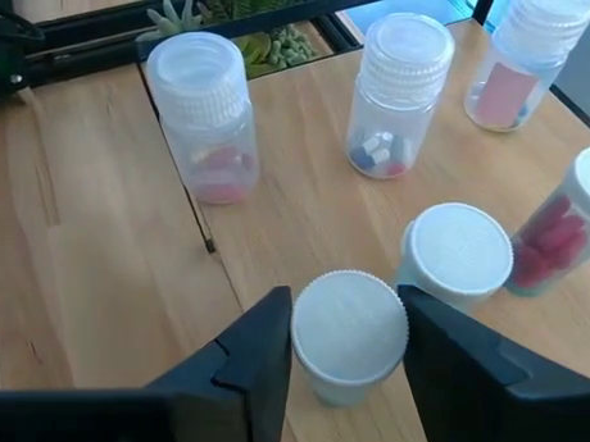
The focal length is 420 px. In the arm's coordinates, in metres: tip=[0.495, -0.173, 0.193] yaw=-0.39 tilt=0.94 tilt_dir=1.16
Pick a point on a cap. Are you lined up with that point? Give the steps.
Cap: at (195, 69)
Where the gripper would land if lowered straight down: (351, 301)
Error right in the picture ~ -0.047 m
Error up in the picture ~ 0.070 m
Picture right, in the arm's axes = (cos(yaw), sin(yaw)) = (cos(-0.39), sin(-0.39)) = (0.925, -0.380)
Picture up, in the arm's axes = (-sin(yaw), cos(yaw)) = (0.380, 0.925)
Move = error right * picture right + error up * picture up = -0.047 * (0.925, -0.380) + 0.070 * (0.380, 0.925) = (-0.017, 0.083) m
New position = tip + move = (0.495, -0.173) + (-0.017, 0.083) = (0.478, -0.090) m
Length of the move = sqrt((-0.017)**2 + 0.083**2) = 0.085 m
Lined up (within 0.02 m)? 0.085 >= 0.02, so no
